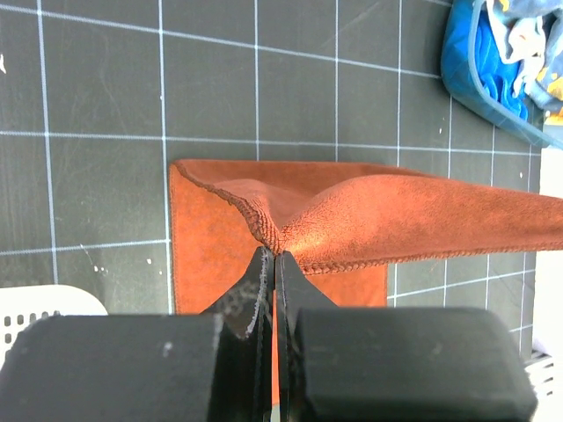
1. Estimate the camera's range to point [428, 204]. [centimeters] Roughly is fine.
About 22 cm.
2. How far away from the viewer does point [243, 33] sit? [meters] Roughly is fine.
About 0.39 m.
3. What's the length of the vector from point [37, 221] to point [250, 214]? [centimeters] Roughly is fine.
About 27 cm.
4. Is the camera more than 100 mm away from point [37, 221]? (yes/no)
Yes.
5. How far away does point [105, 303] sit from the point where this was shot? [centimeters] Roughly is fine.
About 35 cm.
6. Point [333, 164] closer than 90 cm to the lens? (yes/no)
Yes.
